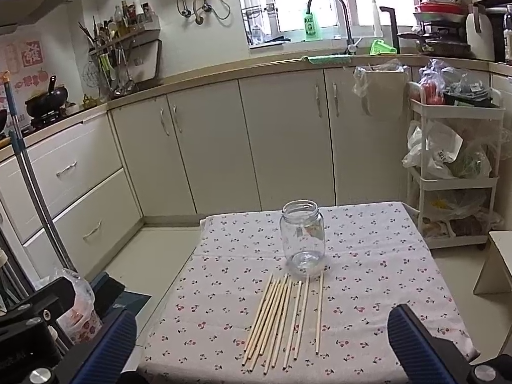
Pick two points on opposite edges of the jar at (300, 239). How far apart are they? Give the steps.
Actual span ≈ 8.2 cm
Edge pixels: (281, 242), (325, 237)
Apparent span = √((325 - 281)² + (242 - 237)²) = 44 px
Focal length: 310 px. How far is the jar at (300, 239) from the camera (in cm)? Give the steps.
Depth = focal length · actual span / apparent span = 310 · 8.2 / 44 = 57.8 cm
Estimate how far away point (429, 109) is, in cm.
89.0
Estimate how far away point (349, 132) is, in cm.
125.6
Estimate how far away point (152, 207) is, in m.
1.738
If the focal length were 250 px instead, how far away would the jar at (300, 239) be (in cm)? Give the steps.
Depth = focal length · actual span / apparent span = 250 · 8.2 / 44 = 46.6 cm
